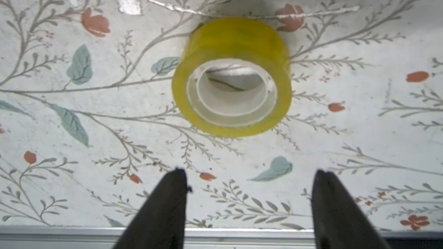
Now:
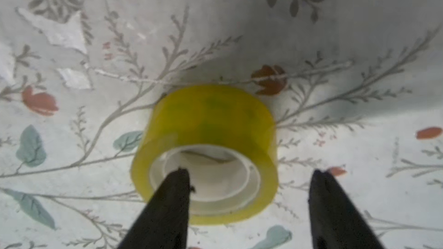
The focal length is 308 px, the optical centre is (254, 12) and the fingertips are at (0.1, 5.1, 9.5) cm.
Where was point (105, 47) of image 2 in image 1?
out of view
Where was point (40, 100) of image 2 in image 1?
[95, 22]
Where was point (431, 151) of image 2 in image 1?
[417, 94]
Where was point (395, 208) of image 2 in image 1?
[383, 147]
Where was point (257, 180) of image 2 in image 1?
[274, 99]
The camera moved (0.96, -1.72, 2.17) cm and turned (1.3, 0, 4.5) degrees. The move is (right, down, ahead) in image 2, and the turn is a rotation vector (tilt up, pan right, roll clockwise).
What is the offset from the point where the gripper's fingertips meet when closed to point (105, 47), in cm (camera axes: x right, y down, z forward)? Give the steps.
Match in image 1: out of view, so can't triangulate
Estimated depth ≈ 9.8 cm
Right of the camera = (x - centre x) · depth / focal length = (105 - 254) · 9.8 / 308 = -4.7 cm
Down from the camera = (y - centre y) · depth / focal length = (47 - 12) · 9.8 / 308 = 1.1 cm
From the fingertips = (right, down, depth) - fingertips = (-4.7, 1.1, 9.8) - (0.1, 5.1, 9.5) = (-4.8, -4.0, 0.3) cm
Would closing now pinch that exact spot? no
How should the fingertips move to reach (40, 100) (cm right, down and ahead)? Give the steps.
Match in image 1: (95, 22)
Lens distortion: small, but non-square pixels can throw off triangulation
Estimated depth ≈ 11.0 cm
Right of the camera ≈ -7.6 cm
Down from the camera ≈ 2.9 cm
From the fingertips = (right, down, depth) - fingertips = (-7.6, 2.9, 11.0) - (0.1, 5.1, 9.5) = (-7.7, -2.2, 1.5) cm
Would closing now pinch that exact spot? no
